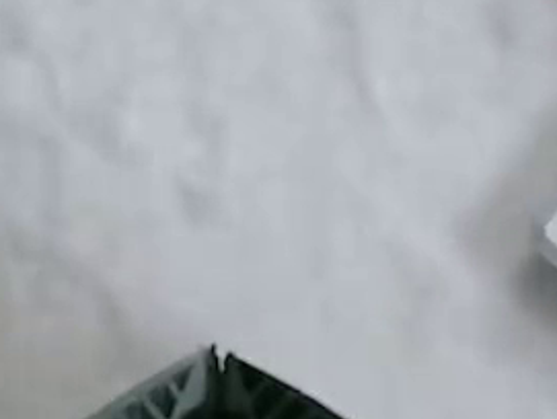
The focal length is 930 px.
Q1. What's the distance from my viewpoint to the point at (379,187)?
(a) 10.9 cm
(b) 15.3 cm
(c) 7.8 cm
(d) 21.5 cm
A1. b

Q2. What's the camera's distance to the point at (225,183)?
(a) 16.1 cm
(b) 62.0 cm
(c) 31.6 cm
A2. a

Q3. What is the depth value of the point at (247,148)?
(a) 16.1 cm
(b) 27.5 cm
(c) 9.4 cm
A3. a

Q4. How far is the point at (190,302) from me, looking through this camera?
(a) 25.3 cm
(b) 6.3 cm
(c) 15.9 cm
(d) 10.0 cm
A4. c

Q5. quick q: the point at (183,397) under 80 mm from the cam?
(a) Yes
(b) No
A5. b

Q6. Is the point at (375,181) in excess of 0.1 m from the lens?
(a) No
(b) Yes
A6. b

